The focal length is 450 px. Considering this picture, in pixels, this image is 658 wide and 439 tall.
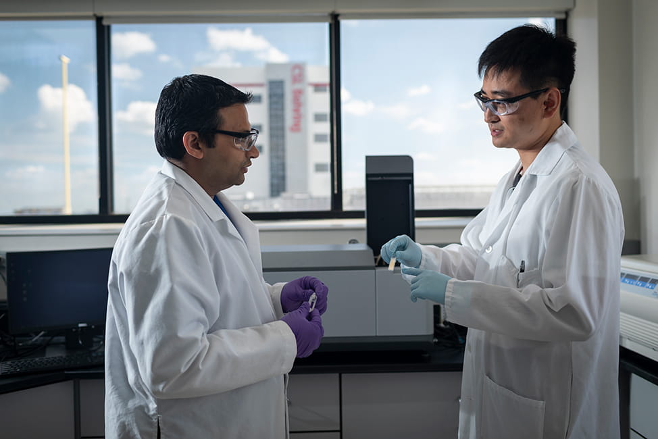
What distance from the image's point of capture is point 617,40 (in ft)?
8.21

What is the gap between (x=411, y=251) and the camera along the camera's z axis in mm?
1402

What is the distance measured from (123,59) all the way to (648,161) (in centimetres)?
319

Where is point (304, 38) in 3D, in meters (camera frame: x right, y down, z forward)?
(-0.16, -1.18, 2.93)

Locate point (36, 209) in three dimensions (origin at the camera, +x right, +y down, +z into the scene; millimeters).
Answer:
(-1919, -69, 2957)

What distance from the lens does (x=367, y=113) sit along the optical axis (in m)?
2.96

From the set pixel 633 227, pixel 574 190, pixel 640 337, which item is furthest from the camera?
pixel 633 227

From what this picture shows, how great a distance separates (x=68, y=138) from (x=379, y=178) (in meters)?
2.27

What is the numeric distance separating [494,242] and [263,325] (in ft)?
2.16

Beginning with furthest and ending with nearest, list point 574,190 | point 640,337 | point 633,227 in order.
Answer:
point 633,227 → point 640,337 → point 574,190

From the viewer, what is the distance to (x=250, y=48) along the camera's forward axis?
2941 millimetres

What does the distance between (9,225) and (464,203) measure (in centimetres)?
299

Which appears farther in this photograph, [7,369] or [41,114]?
[41,114]

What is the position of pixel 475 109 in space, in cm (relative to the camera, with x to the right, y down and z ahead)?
(96, -72, 297)

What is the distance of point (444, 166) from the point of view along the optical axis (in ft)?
9.82

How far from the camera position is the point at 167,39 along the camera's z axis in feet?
9.62

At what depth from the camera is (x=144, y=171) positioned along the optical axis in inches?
118

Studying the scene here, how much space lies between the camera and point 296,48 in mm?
2943

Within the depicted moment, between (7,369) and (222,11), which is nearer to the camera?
(7,369)

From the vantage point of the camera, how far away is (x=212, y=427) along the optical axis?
96 centimetres

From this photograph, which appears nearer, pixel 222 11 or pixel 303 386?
pixel 303 386

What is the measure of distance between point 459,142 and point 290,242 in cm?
130

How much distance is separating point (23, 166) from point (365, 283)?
8.45 feet
